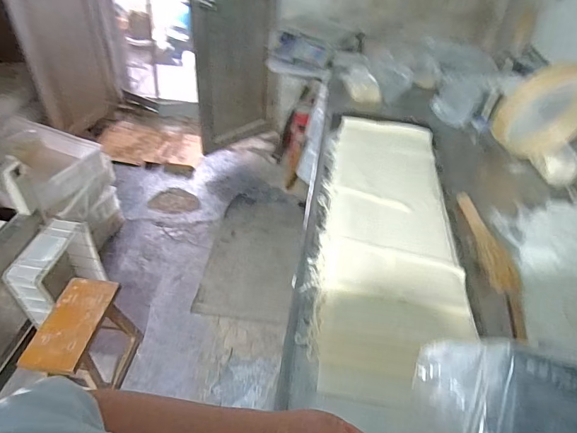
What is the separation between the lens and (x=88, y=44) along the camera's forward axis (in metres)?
2.10

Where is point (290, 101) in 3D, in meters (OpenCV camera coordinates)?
(0.013, -0.623, 2.146)

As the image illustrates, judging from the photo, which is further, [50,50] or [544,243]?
[50,50]

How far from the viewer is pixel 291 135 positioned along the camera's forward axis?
218.0 centimetres

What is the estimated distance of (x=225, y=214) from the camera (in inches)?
76.96

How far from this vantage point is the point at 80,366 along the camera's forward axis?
1157 mm

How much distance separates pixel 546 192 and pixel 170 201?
159.7cm

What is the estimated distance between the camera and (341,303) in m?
0.68

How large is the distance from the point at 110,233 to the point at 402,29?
5.366 ft

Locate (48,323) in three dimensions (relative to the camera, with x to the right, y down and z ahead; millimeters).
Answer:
(-716, 319, 1181)

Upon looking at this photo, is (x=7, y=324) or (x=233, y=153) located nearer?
(x=7, y=324)

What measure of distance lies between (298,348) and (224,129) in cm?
164.3

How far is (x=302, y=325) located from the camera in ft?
2.39

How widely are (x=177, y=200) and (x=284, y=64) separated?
851mm

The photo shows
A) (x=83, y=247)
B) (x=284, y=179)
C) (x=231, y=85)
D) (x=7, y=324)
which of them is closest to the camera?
(x=7, y=324)

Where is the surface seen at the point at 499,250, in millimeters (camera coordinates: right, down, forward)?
(467, 74, 876)

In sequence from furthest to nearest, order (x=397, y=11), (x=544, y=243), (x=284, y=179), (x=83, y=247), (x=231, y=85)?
(x=284, y=179)
(x=231, y=85)
(x=397, y=11)
(x=83, y=247)
(x=544, y=243)

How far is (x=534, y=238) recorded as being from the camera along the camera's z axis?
96.7 centimetres

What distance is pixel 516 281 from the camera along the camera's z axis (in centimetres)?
83.5

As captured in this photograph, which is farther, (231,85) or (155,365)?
(231,85)

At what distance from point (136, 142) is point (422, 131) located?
70.09 inches

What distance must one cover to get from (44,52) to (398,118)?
165.9cm

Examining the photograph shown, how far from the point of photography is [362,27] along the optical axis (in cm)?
184.8
